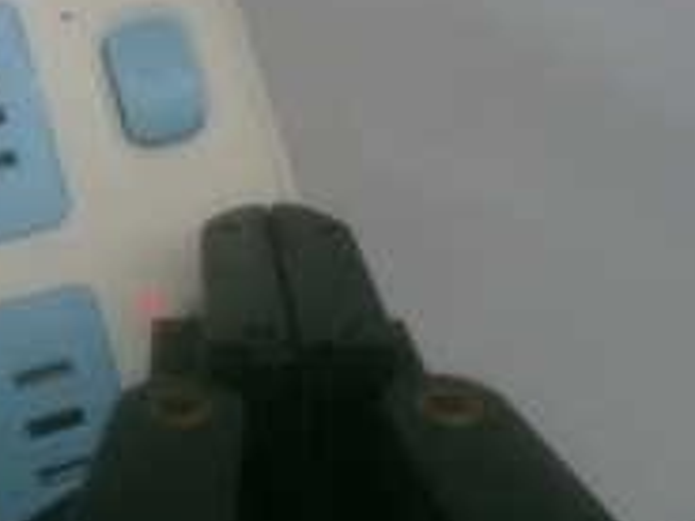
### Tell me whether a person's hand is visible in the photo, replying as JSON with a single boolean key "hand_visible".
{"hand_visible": false}

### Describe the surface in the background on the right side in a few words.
A plain, smooth grey surface

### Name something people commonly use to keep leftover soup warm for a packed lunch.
An insulated food flask

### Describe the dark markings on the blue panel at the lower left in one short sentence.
The blue panel has three dark, narrow slots, one above another.

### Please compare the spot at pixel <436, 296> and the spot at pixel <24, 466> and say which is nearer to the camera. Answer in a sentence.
The closer one is the spot at pixel <24, 466>.

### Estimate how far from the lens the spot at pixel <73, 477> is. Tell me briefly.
Looks like 10.1 cm.

